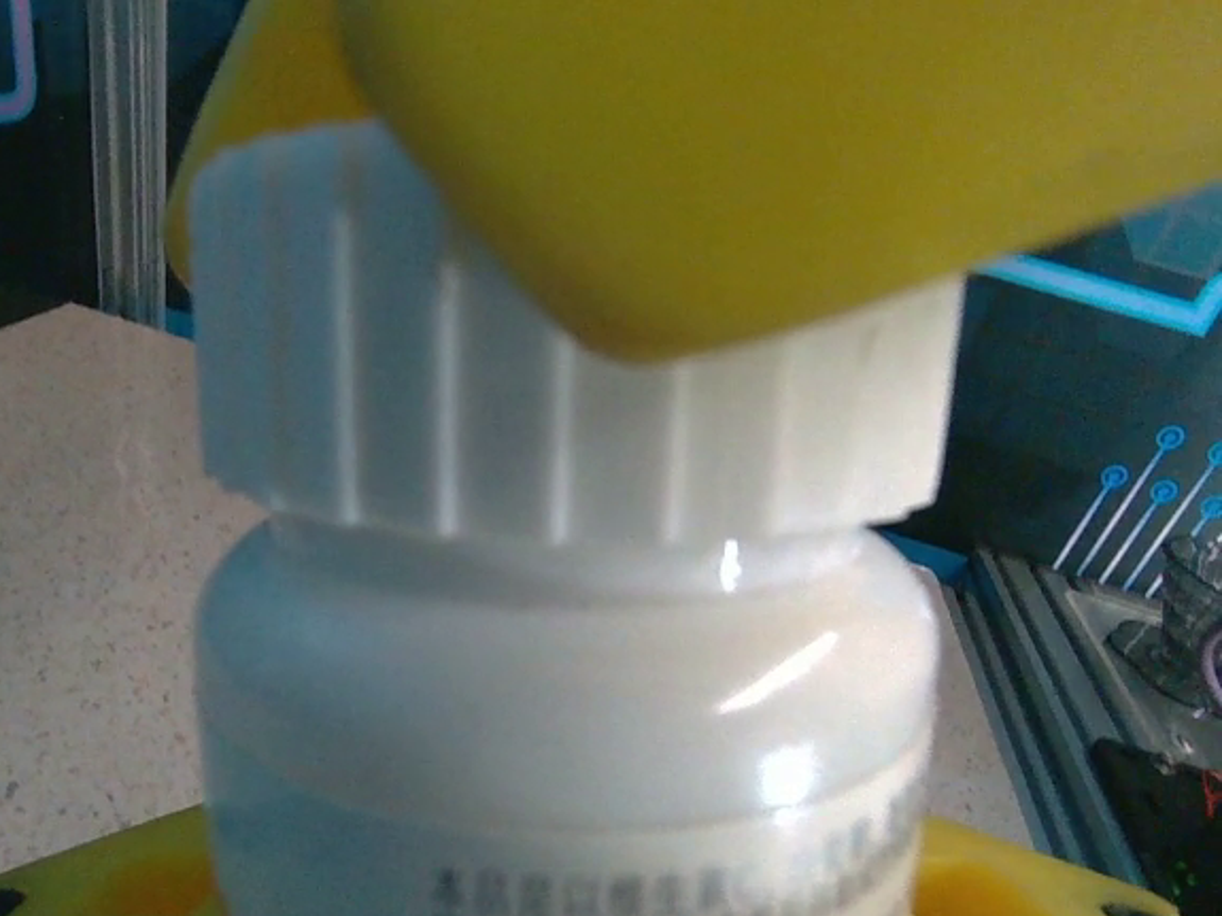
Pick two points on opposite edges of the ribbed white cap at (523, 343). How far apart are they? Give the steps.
Actual span ≈ 5.2 cm
Endpoints: (197, 304), (948, 394)
Apparent span = √((948 − 197)² + (394 − 304)²) = 756 px
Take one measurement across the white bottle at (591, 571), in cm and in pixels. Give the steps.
Actual span ≈ 5.1 cm
Endpoints: (217, 571), (908, 571)
Apparent span = 908 − 217 = 691 px
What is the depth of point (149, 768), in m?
0.32
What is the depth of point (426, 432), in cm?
4.8
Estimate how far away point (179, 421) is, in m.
0.54
